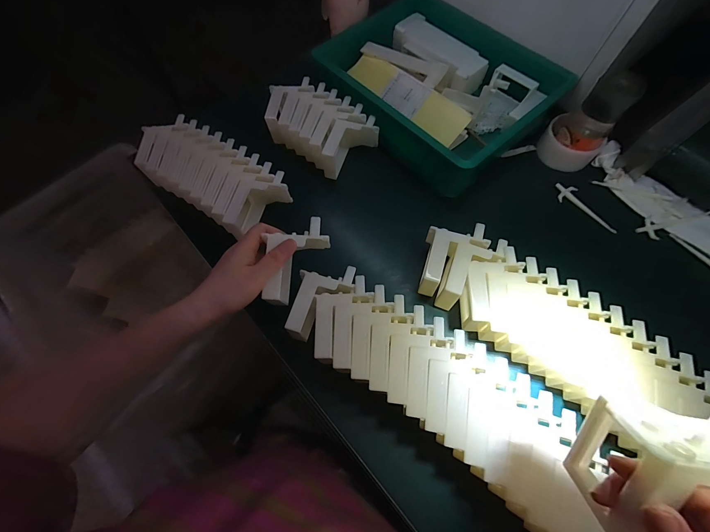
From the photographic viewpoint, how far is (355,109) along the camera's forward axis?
20.03 inches

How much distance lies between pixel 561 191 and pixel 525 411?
346 millimetres

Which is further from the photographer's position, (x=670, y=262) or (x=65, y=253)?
(x=65, y=253)

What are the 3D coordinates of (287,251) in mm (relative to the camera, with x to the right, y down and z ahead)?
(-74, -16, 343)

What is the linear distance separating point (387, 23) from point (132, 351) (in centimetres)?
68.6

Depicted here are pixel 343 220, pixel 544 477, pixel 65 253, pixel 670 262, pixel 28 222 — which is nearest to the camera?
pixel 544 477

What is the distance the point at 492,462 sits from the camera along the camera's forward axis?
12.31 inches

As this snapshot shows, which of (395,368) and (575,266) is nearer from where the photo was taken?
(395,368)

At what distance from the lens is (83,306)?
0.843 meters

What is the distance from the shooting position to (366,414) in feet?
1.246

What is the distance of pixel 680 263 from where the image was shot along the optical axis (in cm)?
46.5

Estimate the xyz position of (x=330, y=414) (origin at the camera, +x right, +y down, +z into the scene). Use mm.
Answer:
(-30, 182, 383)

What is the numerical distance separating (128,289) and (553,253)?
102.8cm

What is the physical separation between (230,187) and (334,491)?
1.312 feet

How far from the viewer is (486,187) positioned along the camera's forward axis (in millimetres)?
588

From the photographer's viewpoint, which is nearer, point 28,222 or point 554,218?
point 554,218

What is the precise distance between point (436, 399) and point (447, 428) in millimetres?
28

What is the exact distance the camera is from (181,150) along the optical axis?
1.584ft

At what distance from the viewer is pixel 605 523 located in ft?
0.685

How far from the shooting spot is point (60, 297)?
829 millimetres

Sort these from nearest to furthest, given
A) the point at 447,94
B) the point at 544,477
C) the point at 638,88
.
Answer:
the point at 544,477 → the point at 638,88 → the point at 447,94

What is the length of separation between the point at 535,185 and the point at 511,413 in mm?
377

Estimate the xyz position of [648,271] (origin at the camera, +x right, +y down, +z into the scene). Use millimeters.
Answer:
(434, 9, 478)
